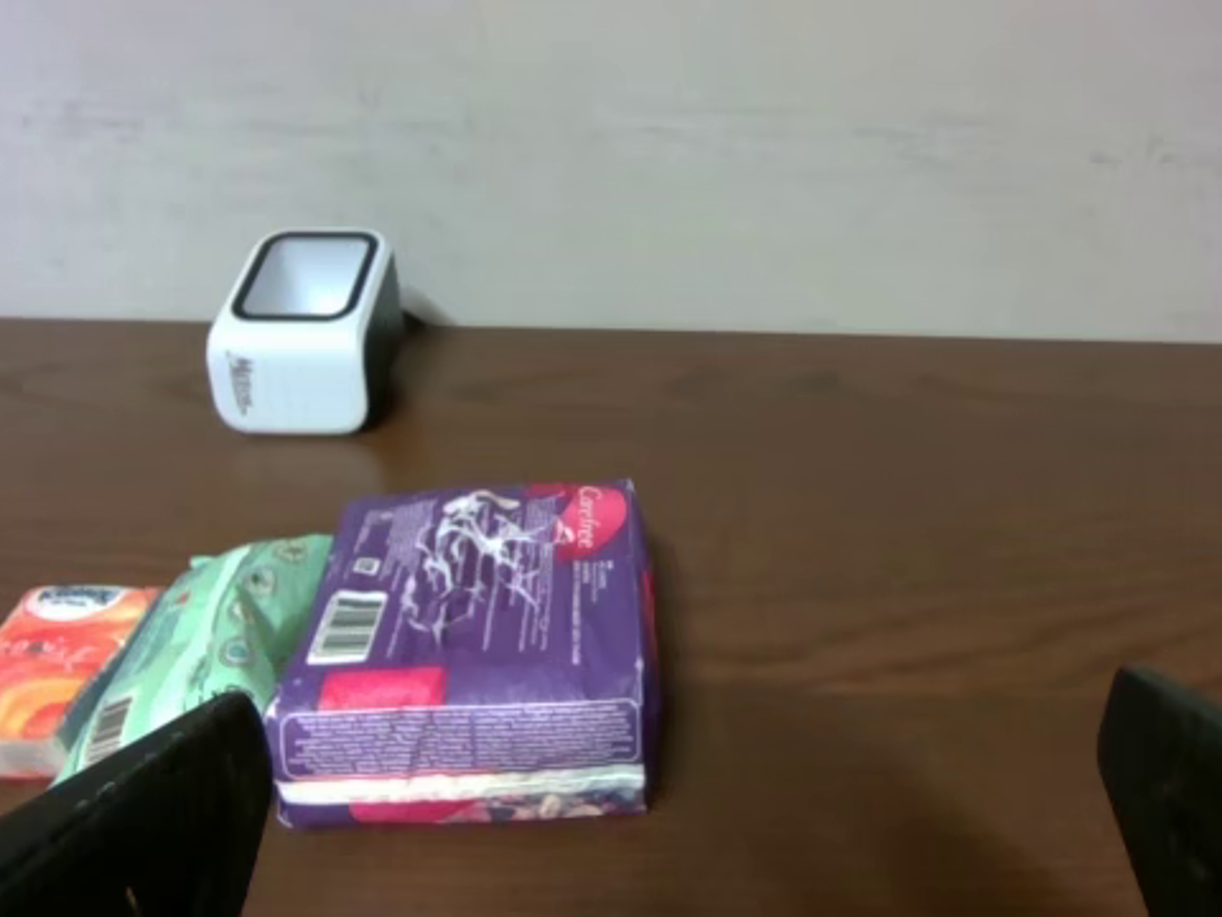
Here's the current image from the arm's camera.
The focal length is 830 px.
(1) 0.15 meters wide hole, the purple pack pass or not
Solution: yep
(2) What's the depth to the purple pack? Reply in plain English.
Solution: The image puts the purple pack at a depth of 0.242 meters.
